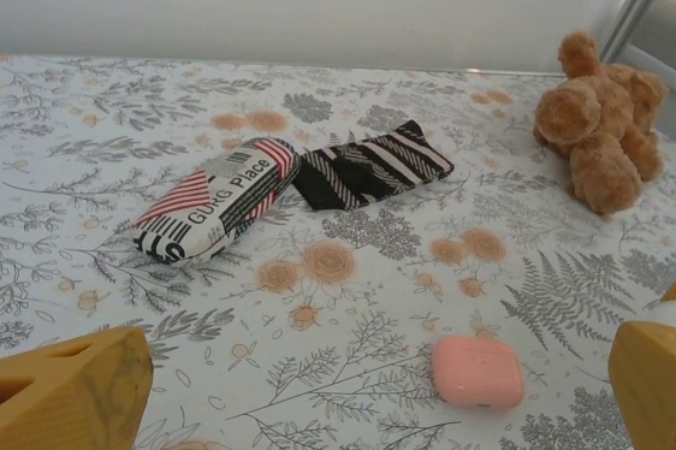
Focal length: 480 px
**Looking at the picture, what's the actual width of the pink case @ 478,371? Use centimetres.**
5.8 cm

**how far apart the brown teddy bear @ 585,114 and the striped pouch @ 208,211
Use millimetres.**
367 mm

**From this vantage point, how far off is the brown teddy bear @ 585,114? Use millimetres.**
471 mm

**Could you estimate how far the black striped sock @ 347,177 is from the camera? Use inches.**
17.5 in

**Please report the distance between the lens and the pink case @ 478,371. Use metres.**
0.300 m

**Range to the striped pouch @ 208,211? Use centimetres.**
33.2 cm

